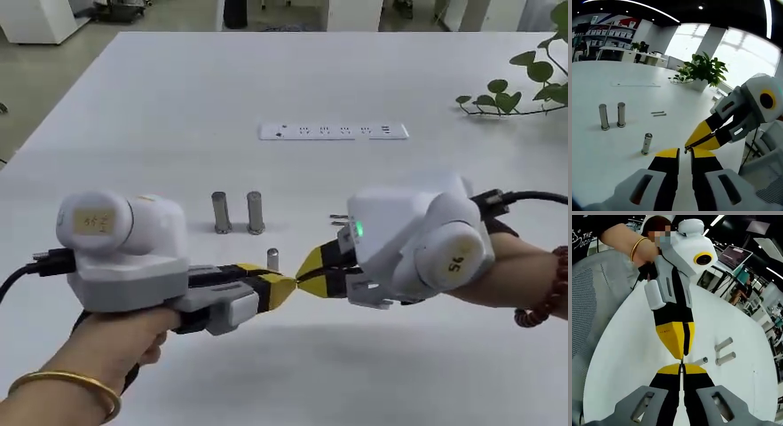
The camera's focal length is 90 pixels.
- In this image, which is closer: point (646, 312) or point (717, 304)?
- Point (646, 312)
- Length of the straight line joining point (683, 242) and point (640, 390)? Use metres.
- 0.146 m
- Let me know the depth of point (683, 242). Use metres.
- 0.079 m
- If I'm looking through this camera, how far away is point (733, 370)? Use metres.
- 0.243 m
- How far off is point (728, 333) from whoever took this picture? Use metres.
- 0.354 m
